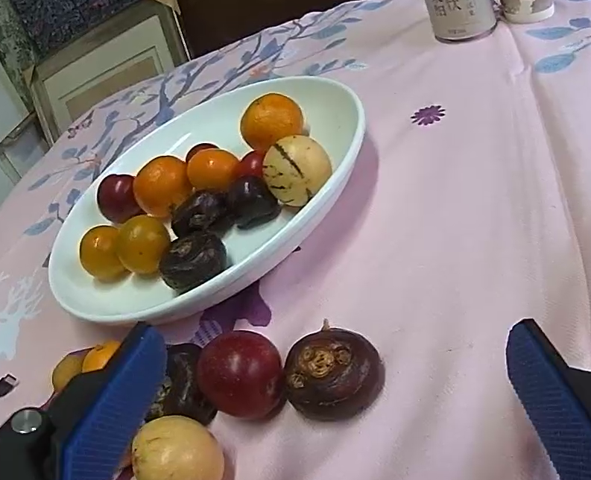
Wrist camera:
How far into the scene is the white oval plate at (335, 132), counting from the camera?
(A) 12.2 in
(B) 25.0 in
(C) 51.0 in
A
Depth reading at the red plum at (240, 374)?
(A) 33.1 in
(B) 3.4 in
(C) 15.5 in
(D) 7.2 in
D
Which is further off, the dark brown fruit at (333, 370) or the point at (140, 207)?
(A) the point at (140, 207)
(B) the dark brown fruit at (333, 370)
A
Ranking the point at (107, 104) and the point at (109, 285) by distance from the camera, which comes out farther?
(A) the point at (109, 285)
(B) the point at (107, 104)
B
I'm trying to tell which is farther from the camera, the point at (165, 291) or the point at (155, 57).
(A) the point at (165, 291)
(B) the point at (155, 57)
B
how far the dark brown fruit at (333, 370) from the point at (155, 57)
(A) 48.7 in
(B) 102.6 in
A
How far away does the point at (568, 115) sit from the point where this was shot?
(A) 6.5 in
(B) 9.7 in
(C) 4.4 in
B
Looking at this photo, what's the depth of the point at (82, 472)?
(A) 4.1 in
(B) 2.8 in
B
